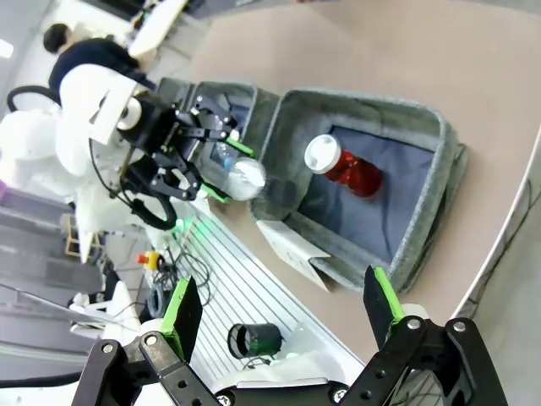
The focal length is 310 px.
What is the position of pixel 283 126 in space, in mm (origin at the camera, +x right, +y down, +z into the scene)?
(21, -138, 501)

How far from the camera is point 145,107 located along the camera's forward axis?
1.139 feet

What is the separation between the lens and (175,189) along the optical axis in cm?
38.1

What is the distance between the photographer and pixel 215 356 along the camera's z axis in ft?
2.733

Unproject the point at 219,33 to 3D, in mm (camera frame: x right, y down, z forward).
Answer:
(-194, -661, 1020)

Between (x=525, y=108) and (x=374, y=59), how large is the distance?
0.289 metres

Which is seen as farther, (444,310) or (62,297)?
(62,297)

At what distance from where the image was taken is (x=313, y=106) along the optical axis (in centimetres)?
49.8

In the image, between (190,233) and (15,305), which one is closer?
(190,233)

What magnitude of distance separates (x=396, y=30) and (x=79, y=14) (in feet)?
16.000

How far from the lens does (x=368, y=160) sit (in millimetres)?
461

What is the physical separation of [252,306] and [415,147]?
0.571 meters

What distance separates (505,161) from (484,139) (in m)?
0.043

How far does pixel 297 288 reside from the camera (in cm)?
50.7

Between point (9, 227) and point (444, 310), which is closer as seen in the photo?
point (444, 310)

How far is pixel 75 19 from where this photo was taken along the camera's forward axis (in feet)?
10.775

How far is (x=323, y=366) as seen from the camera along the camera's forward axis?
0.532m

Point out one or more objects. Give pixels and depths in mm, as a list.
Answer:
- tabletop (439, 58): 401 mm
